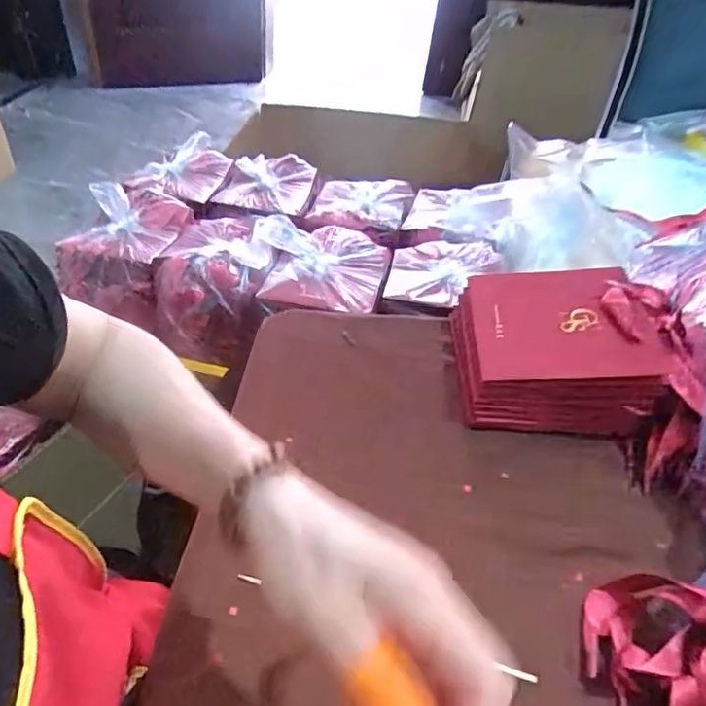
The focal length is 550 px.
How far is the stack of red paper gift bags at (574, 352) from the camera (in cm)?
49.3
